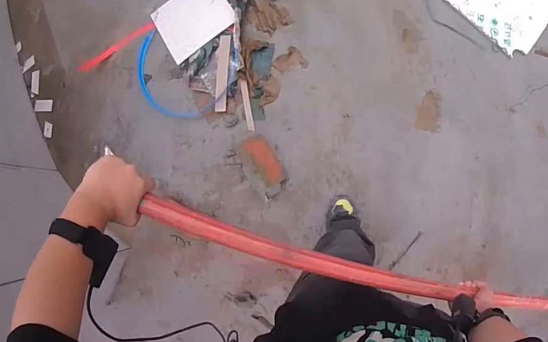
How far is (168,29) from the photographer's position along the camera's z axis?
1.463 m

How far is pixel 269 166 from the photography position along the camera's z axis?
4.256 feet

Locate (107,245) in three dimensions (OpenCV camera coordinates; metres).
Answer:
(-0.232, 0.103, 0.474)

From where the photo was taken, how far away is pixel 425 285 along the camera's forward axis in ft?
1.870

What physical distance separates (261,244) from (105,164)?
0.236 metres

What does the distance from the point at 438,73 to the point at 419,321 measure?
3.487ft

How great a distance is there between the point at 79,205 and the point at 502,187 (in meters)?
1.426

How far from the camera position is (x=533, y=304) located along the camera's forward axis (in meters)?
0.652

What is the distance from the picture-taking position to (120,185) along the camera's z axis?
45.5cm

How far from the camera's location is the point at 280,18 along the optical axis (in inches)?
56.10

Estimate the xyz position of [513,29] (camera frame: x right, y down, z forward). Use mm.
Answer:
(1007, -612, 1303)

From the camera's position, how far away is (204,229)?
50.8 centimetres

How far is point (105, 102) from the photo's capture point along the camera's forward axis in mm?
1515

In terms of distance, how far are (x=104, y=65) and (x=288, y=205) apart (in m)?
0.994

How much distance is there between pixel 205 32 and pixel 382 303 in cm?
117.5

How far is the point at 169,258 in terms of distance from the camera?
1.438 m

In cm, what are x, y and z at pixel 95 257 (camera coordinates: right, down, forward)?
(-24.7, 11.7, 45.8)
